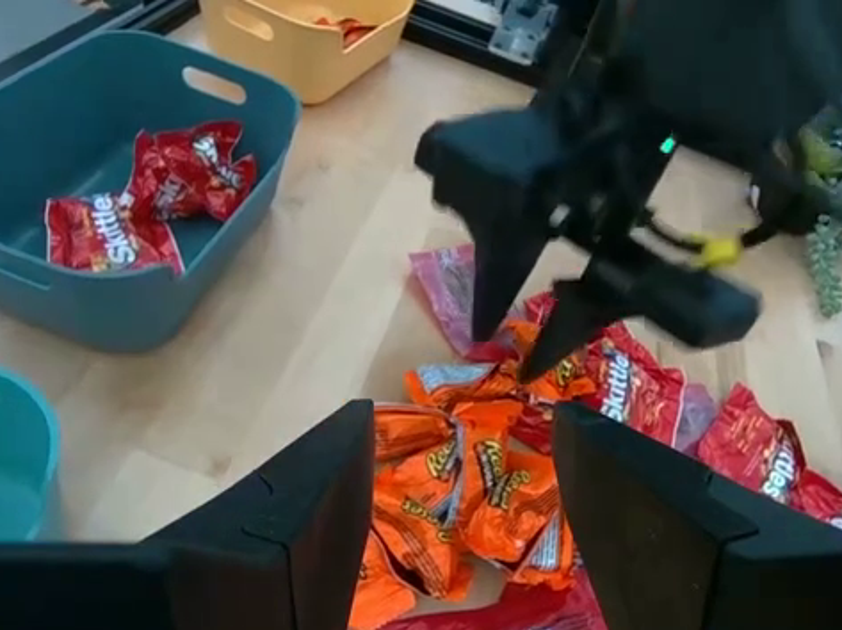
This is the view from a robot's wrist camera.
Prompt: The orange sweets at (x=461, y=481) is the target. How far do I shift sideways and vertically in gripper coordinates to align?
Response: right: 1.0 centimetres and down: 11.8 centimetres

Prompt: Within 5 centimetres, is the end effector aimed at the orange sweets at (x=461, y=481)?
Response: no

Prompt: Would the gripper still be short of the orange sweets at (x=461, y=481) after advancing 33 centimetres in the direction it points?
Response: no

